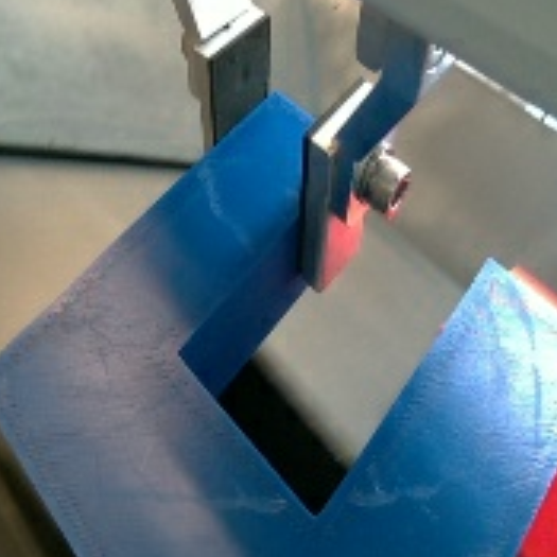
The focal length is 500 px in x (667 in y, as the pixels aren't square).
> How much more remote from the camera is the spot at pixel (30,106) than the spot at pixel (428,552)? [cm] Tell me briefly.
by 15.2 centimetres
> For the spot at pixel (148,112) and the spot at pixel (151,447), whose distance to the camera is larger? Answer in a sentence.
The more distant is the spot at pixel (148,112).
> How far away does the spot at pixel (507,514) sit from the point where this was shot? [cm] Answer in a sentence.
The depth is 13.7 centimetres.
